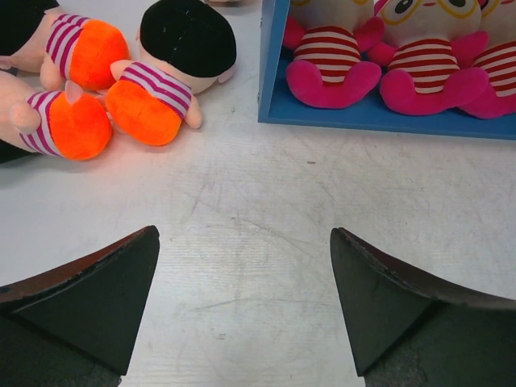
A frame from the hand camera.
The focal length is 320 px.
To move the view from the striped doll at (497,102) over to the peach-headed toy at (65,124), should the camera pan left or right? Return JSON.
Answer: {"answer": "left"}
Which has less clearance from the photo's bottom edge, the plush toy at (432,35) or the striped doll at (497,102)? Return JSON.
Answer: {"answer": "the striped doll"}
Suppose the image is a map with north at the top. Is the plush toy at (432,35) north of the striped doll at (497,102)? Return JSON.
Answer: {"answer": "yes"}
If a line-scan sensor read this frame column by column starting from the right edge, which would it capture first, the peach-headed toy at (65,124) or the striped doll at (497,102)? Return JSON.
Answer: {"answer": "the striped doll"}
